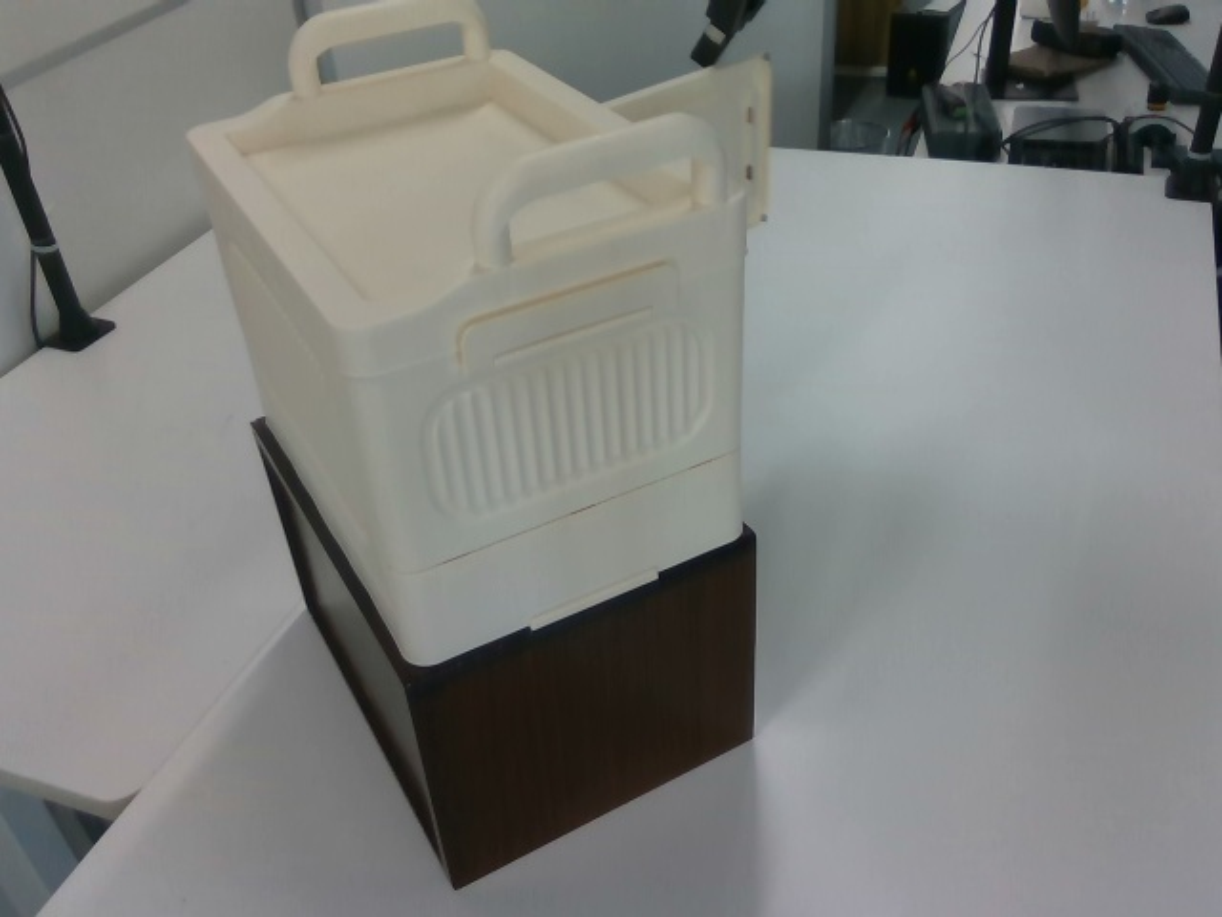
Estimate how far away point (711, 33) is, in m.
1.000
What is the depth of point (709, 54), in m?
1.010
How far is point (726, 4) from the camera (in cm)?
95.0
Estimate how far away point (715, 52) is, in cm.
101.4
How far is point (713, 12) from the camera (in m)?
0.969
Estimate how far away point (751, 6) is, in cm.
97.4
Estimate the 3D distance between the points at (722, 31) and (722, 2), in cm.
4.4
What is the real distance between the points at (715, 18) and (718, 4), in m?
0.020
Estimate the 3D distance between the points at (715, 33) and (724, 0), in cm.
5.3
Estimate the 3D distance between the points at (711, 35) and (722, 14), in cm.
3.0
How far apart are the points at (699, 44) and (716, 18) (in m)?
0.037
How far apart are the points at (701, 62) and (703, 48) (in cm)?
1.4
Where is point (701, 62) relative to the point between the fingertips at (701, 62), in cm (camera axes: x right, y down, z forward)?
-0.1, 0.2, -0.7
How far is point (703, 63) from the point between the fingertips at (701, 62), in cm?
0.8
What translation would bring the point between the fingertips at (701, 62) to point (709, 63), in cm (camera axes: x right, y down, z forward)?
0.6, 0.5, -0.9
